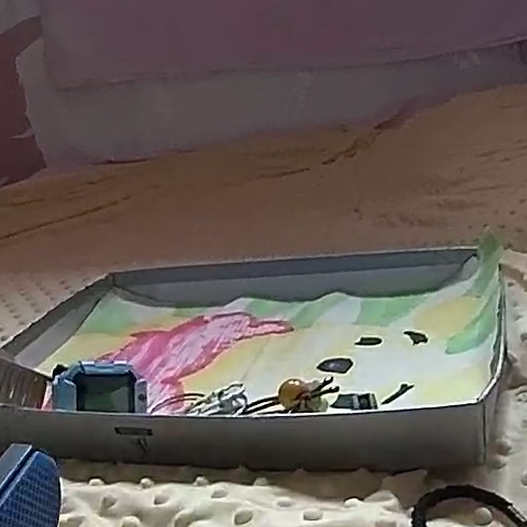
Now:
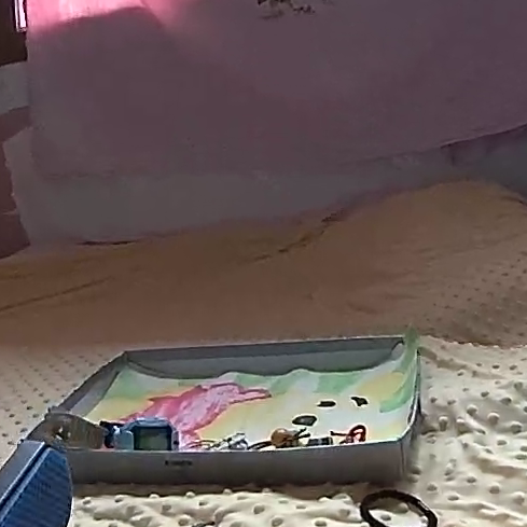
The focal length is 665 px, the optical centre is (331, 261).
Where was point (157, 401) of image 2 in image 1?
[141, 337]
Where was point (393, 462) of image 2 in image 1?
[467, 437]
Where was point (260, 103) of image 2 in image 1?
out of view
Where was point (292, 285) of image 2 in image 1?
[336, 198]
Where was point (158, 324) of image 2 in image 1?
[173, 246]
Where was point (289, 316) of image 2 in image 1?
[330, 233]
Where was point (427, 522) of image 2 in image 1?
out of view
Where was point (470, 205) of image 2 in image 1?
out of view
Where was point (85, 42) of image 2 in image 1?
out of view
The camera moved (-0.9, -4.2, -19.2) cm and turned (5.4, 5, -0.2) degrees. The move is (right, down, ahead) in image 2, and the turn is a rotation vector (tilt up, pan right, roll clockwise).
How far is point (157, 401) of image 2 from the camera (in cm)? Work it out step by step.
Same point in image 1: (141, 337)
Lens distortion: too large to triangulate
Estimated depth ~ 67.0 cm
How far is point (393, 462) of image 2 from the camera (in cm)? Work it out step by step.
Same point in image 1: (467, 437)
Lens distortion: too large to triangulate
Estimated depth ~ 47.5 cm
